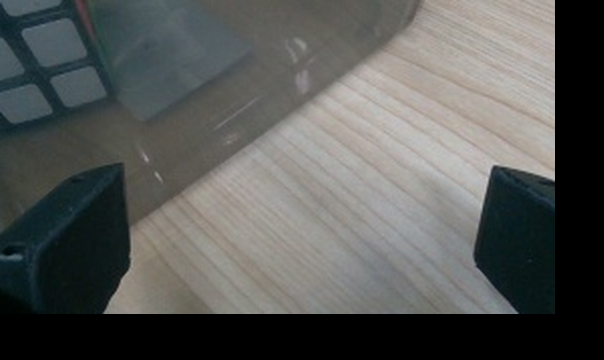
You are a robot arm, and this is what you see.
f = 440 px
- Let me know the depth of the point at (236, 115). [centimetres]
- 15 cm
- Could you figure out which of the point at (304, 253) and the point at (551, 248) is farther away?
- the point at (304, 253)
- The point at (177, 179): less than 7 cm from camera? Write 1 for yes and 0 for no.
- 0
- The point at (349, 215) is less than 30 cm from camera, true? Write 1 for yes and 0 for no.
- 1
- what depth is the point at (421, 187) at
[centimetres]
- 13 cm
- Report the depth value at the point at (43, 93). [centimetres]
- 13 cm
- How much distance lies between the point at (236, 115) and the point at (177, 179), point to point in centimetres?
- 3 cm
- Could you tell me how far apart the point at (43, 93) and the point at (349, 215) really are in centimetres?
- 10 cm
